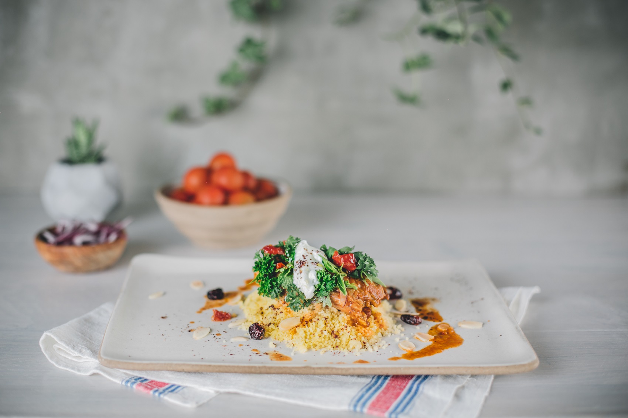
Along its longest axis, the square ceramic plate at <215, 351> measures 306 mm.
The real-world width of the white ceramic planter is close to 82 mm.
Relative to the camera, the wooden bowl at <225, 218> sits at a depth of 717 mm.
